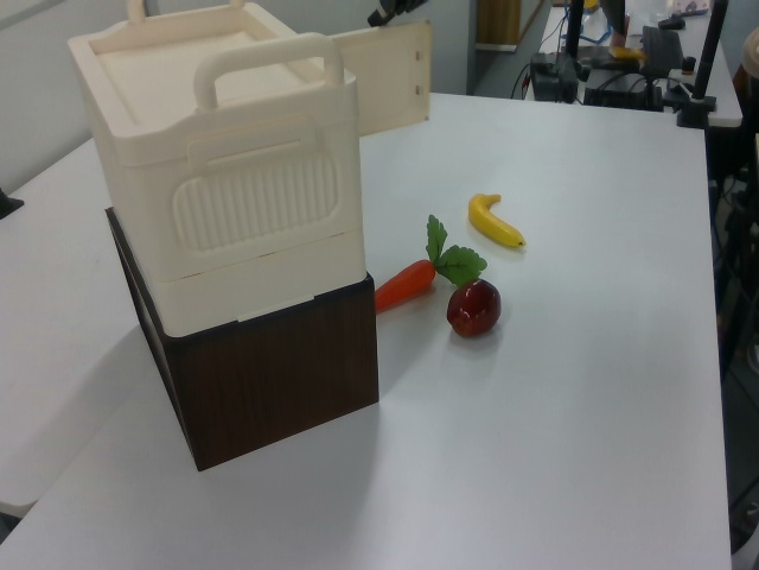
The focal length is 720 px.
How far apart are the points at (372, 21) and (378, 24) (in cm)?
0.9
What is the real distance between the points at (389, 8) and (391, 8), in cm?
0.4
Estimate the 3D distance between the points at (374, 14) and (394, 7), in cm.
3.7
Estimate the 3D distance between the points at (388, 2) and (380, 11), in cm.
4.4
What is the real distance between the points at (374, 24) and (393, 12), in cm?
3.6
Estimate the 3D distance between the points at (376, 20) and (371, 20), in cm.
0.9
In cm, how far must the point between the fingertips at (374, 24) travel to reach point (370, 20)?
0.8
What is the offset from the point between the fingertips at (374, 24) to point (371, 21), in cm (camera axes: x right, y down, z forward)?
-0.3, 0.1, -1.2
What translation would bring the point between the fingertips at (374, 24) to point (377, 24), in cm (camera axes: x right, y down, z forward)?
0.5, 0.4, -1.1
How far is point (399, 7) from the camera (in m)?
1.026
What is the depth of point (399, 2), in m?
1.017
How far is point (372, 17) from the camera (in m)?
1.049
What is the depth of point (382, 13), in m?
1.038
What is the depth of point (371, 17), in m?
1.050
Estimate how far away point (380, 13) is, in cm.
104.1
